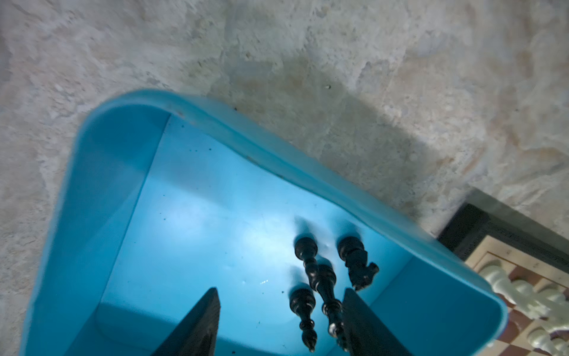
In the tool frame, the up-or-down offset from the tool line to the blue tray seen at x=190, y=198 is 1.0 inches up.
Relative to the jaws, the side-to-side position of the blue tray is 2.1 inches to the left.
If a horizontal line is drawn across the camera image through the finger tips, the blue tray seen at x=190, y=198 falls above it.
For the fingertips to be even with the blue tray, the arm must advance 1.7 inches.
